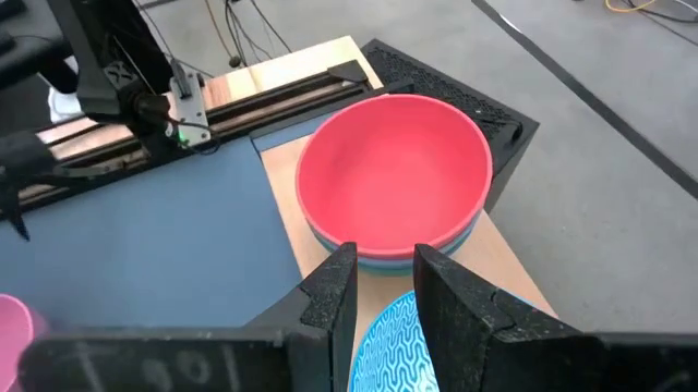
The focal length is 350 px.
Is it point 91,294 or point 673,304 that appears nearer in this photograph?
point 91,294

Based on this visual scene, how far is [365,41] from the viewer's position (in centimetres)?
203.2

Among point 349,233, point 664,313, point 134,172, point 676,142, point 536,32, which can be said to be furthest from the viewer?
point 536,32

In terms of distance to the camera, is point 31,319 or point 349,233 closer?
point 349,233

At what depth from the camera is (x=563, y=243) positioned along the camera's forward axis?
135.7 cm

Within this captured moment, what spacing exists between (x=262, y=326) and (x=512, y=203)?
1.54 metres

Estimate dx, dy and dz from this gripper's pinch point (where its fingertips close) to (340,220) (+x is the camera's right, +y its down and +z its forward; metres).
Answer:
(-0.022, 0.001, 0.201)

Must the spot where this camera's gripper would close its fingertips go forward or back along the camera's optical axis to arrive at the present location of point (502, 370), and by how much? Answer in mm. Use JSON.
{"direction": "back", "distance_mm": 56}

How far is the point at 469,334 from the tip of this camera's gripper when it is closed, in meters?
0.05

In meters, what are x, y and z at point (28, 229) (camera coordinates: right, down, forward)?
(-0.537, 0.050, 0.577)

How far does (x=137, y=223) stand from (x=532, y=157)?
153.1cm

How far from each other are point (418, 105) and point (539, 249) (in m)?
1.25

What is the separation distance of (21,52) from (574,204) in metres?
1.75

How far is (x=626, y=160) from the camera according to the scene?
1.53 metres

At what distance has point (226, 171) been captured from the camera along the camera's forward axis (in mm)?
614

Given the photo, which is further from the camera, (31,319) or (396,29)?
(396,29)

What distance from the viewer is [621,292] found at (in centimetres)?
125.2

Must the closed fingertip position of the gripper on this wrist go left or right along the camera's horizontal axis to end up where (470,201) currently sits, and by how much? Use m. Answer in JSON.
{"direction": "right", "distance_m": 0.077}

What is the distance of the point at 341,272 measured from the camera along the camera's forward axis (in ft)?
0.27

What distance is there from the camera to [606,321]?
1204mm

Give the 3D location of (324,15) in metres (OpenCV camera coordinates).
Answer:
(-0.185, -1.139, 2.190)

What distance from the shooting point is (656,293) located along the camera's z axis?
49.04 inches

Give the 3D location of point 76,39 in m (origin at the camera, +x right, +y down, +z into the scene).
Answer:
(-0.359, -0.206, 0.452)

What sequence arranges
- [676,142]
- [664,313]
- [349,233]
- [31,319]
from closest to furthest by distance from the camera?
[349,233] < [31,319] < [664,313] < [676,142]

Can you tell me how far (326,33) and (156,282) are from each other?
76.38 inches

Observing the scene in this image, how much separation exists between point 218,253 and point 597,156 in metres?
1.66

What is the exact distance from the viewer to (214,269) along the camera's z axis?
52.5cm
